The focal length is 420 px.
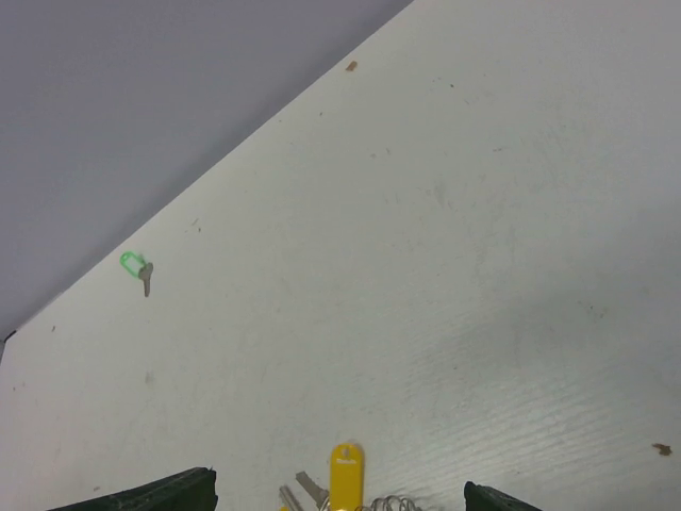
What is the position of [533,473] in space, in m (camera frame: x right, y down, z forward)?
(0.104, 0.116, 0.220)

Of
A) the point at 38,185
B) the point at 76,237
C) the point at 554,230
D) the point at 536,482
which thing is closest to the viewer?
the point at 536,482

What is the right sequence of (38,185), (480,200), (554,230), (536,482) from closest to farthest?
(536,482) → (554,230) → (480,200) → (38,185)

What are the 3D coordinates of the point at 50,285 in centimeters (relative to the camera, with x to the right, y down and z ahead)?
(-52.9, 5.8, 76.1)

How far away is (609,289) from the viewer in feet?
0.737

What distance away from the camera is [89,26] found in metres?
0.423

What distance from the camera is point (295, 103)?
18.22 inches

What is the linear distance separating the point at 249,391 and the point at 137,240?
345mm

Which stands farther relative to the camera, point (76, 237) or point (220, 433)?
point (76, 237)

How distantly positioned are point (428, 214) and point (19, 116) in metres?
0.490

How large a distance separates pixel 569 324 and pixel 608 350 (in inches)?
0.88

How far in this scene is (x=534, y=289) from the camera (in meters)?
0.249

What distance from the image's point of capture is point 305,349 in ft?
1.128

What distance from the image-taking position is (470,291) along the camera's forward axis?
27.2 centimetres

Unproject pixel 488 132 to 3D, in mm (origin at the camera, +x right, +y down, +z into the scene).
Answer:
(108, -87, 300)

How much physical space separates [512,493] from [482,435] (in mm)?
31

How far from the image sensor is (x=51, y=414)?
0.600 metres

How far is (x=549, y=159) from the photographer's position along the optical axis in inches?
10.53

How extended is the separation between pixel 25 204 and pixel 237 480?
515 millimetres

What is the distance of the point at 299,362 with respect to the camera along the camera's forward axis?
0.344m

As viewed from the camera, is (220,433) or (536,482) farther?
(220,433)

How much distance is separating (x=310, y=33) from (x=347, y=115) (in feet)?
0.508

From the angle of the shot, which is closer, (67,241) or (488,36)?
(488,36)
